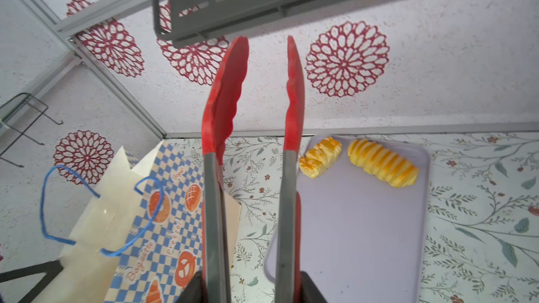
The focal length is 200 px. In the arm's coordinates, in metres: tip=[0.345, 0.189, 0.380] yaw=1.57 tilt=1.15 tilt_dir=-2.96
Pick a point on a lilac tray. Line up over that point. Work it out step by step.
Lilac tray: pixel (363, 218)
Where the gripper would land: (249, 282)
Error right in the picture: about 0.114 m
Error up in the picture: about 0.157 m
Picture right, in the arm's axes = (cos(yaw), sin(yaw)) = (cos(1.57), sin(1.57)) = (0.001, 1.000)
Picture up, in the arm's axes = (-sin(yaw), cos(yaw)) = (-1.000, 0.001)
Move = error right * picture right + error up * picture up = 0.114 * (0.001, 1.000) + 0.157 * (-1.000, 0.001) = (-0.157, 0.114) m
Goal = tip + move = (0.345, 0.189) + (-0.157, 0.114) = (0.188, 0.303) m
Length of the move = sqrt((-0.157)^2 + 0.114^2) = 0.194 m
Lined up before the move (within 0.02 m)? 0.194 >= 0.02, so no
